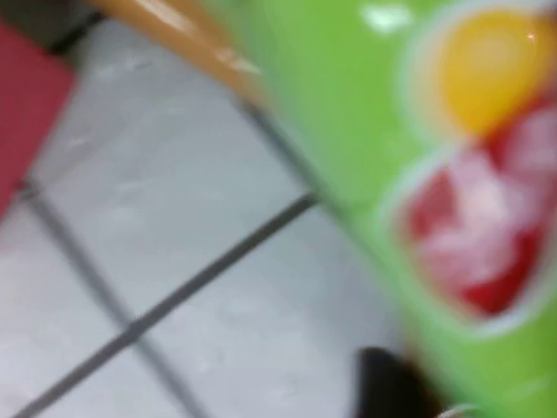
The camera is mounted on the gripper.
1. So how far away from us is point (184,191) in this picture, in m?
0.14
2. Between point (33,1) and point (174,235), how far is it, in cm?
5
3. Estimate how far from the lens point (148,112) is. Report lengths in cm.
14
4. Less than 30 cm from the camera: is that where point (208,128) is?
Yep
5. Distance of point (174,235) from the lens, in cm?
14
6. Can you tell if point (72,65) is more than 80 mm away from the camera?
Yep
